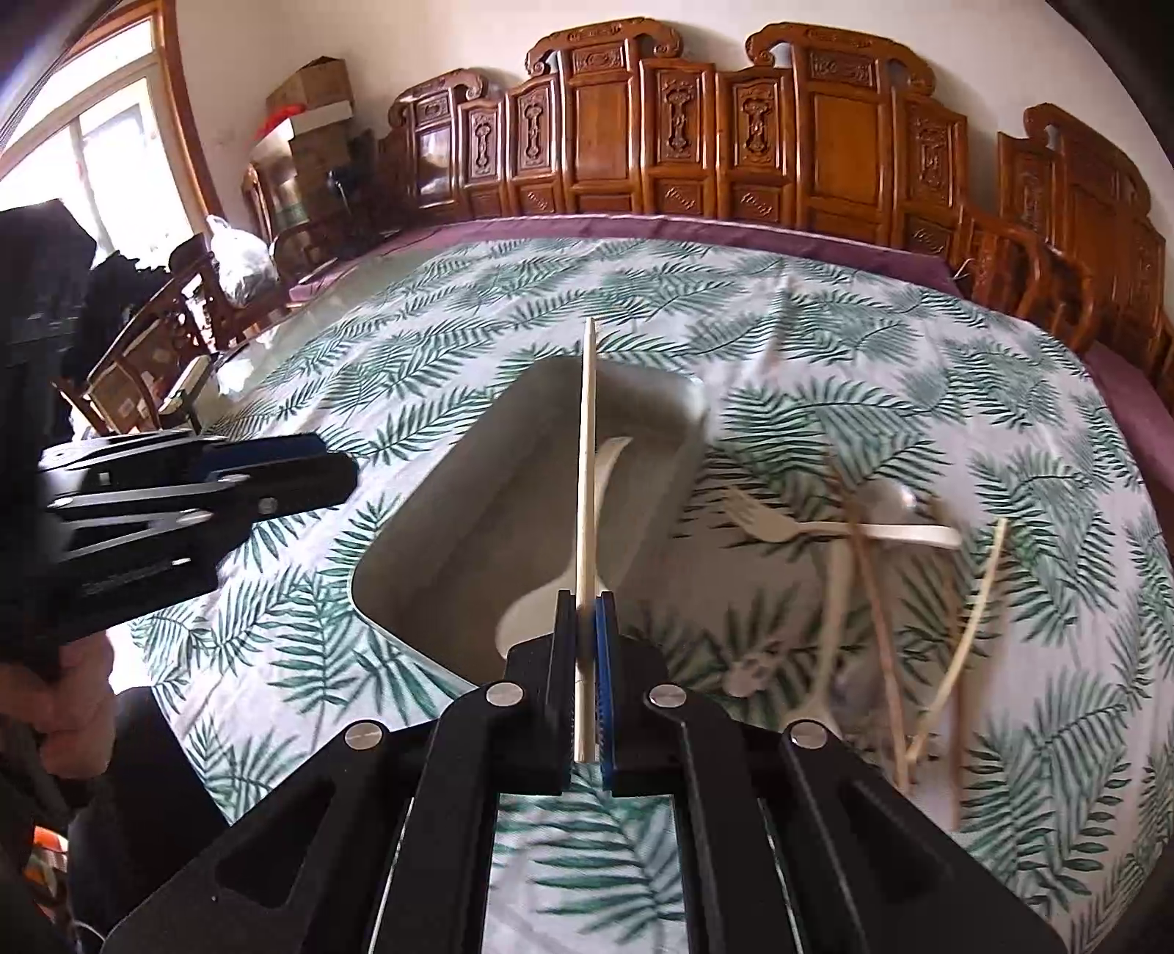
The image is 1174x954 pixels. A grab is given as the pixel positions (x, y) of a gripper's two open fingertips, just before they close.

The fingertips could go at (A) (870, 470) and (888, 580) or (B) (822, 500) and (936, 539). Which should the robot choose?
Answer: A

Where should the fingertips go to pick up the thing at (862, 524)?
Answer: [[878, 576], [881, 474]]

